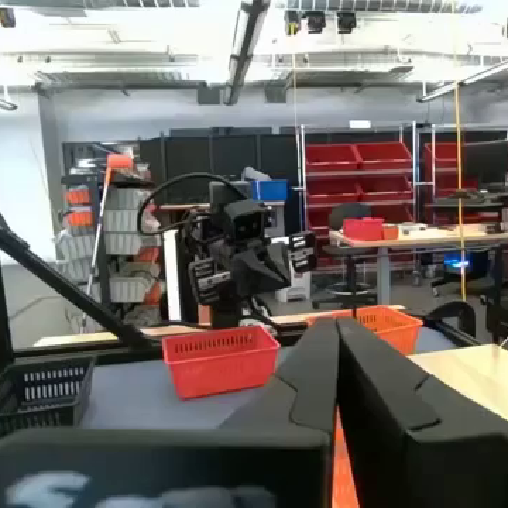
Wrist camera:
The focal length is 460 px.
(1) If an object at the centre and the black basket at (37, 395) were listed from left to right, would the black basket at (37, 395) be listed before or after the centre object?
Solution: Before.
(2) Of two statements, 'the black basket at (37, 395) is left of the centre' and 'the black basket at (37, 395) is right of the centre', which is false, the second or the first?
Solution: The second.
